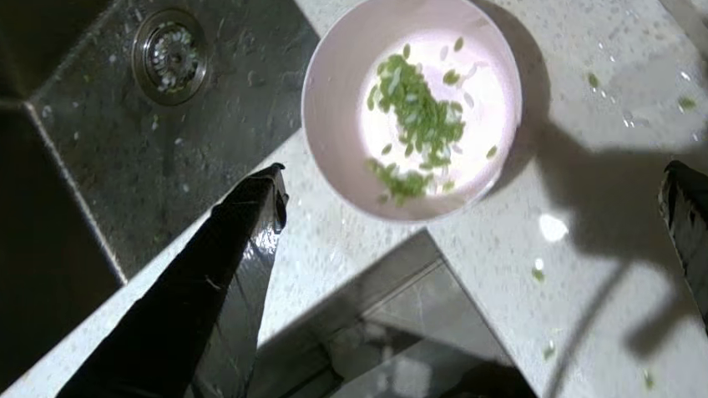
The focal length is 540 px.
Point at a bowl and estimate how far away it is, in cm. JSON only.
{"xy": [418, 18], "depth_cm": 28.4}
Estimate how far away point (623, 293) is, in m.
0.265
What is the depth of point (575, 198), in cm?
26.9
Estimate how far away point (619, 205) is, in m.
0.262
